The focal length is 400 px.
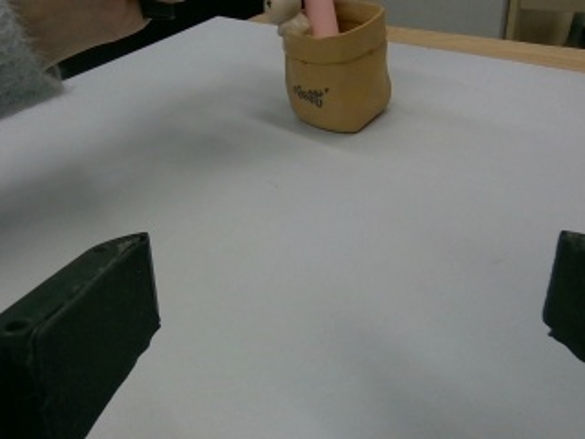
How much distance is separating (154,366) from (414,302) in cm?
12.6

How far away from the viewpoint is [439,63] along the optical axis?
1.232 ft

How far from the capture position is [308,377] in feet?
0.558

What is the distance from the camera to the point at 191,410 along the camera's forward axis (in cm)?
17.1

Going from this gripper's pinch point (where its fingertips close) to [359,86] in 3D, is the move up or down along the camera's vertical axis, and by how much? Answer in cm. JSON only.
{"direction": "up", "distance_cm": 10.2}

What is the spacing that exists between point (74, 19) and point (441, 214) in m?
0.271

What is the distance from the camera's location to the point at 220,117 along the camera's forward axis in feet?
1.238

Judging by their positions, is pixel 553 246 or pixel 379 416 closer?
pixel 379 416

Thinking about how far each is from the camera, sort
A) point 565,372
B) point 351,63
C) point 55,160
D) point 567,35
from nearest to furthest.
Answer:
point 565,372, point 351,63, point 55,160, point 567,35

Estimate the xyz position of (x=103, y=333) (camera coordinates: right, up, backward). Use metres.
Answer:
(-0.033, -0.020, -0.071)

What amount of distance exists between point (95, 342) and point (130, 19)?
0.291 m

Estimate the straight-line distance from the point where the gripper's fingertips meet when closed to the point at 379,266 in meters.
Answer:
0.102

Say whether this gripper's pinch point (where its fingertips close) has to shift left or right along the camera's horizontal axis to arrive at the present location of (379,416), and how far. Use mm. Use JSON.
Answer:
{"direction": "right", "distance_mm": 19}

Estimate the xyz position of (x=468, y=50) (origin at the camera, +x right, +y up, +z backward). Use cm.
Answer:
(19.3, 18.5, -42.2)

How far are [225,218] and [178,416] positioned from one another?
126mm

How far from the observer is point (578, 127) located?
0.260m

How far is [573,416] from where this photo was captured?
0.137m

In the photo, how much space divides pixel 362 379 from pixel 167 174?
0.225 m

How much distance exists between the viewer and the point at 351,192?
257 millimetres

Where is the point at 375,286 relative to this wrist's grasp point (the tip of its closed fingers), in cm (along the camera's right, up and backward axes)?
(2.7, -2.7, -8.6)

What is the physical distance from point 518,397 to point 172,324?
160mm

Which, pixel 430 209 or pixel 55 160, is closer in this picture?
pixel 430 209

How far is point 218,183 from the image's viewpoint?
11.65 inches

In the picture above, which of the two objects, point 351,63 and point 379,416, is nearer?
point 379,416

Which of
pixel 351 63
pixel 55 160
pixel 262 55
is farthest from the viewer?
pixel 262 55

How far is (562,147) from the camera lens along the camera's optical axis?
0.811 ft

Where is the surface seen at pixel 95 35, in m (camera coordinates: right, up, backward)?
(-0.138, 0.129, -0.285)
